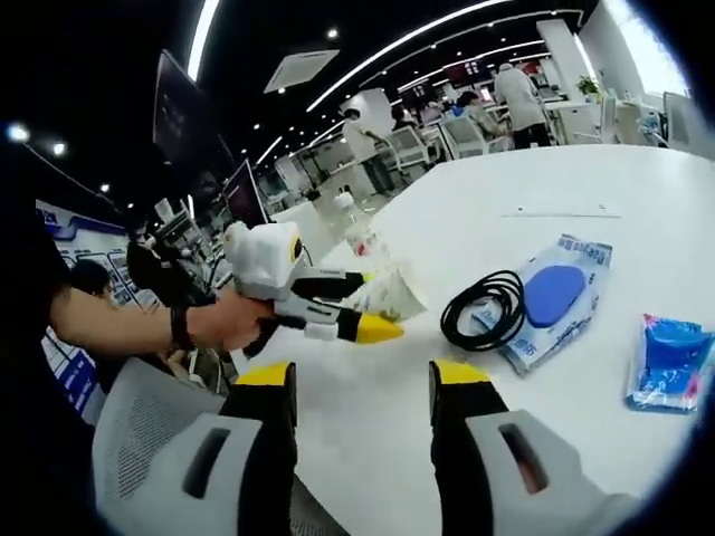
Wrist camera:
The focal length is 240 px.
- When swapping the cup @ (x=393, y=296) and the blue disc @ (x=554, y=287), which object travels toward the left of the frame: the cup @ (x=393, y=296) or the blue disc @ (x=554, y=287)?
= the blue disc
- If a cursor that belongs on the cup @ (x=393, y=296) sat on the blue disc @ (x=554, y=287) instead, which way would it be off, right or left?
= right
